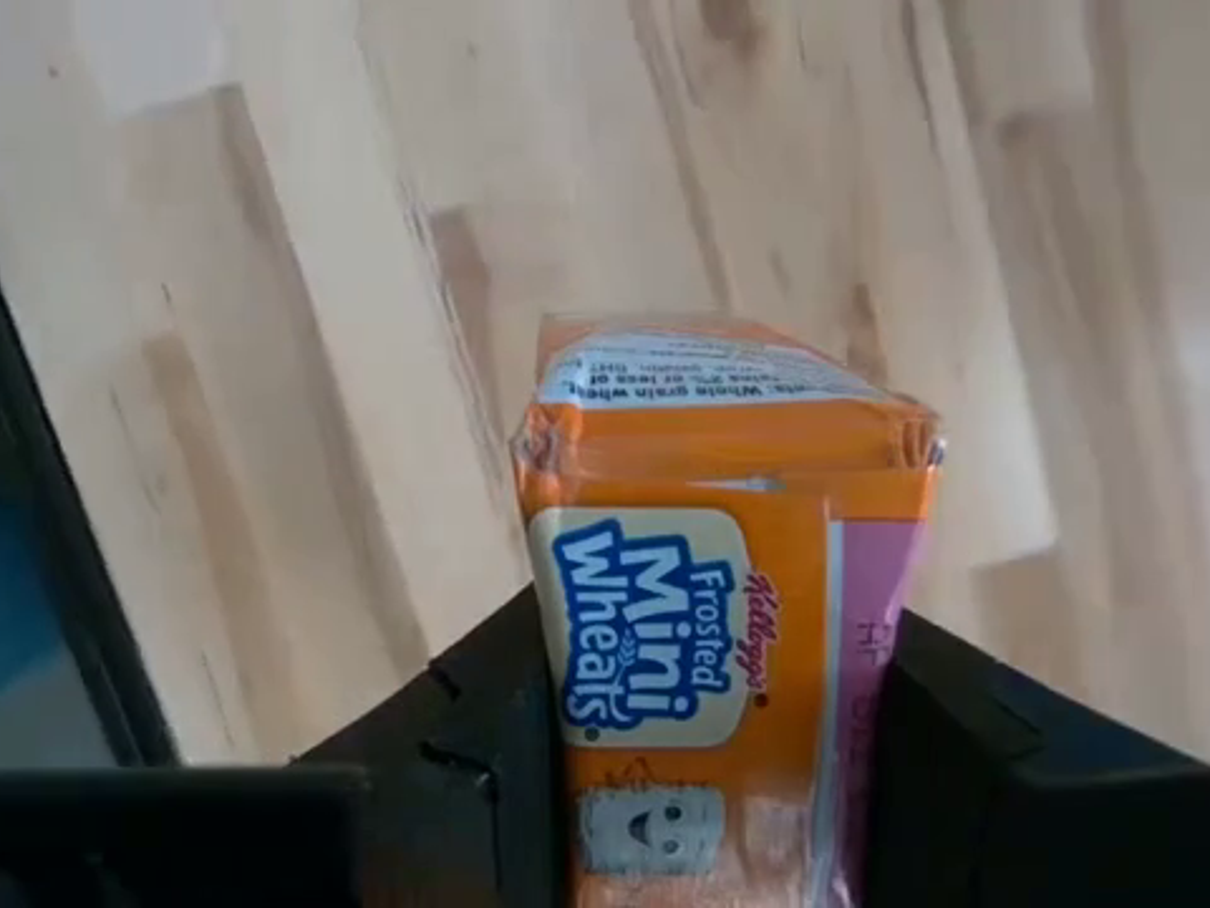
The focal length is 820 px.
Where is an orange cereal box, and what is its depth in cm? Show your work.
Pixel: (724, 467)
Edges: (543, 612), (896, 612)
Apparent span = 896 - 543 = 353 px
Actual span ≈ 3.3 cm
Distance from the camera = focal length · actual span / apparent span = 820 · 3.3 / 353 = 7.7 cm
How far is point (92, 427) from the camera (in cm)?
26.8
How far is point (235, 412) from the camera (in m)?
0.27
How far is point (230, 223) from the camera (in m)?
0.26
